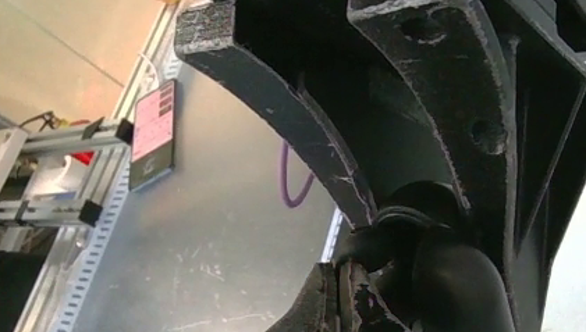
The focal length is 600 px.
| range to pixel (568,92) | 150 mm |
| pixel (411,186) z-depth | 158 mm |
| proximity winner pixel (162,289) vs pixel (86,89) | Pixel (162,289) |
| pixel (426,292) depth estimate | 134 mm |
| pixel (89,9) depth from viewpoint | 1687 mm |
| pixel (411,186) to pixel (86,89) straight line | 1862 mm |
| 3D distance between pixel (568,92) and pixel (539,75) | 10 mm |
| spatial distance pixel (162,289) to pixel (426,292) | 545 mm |
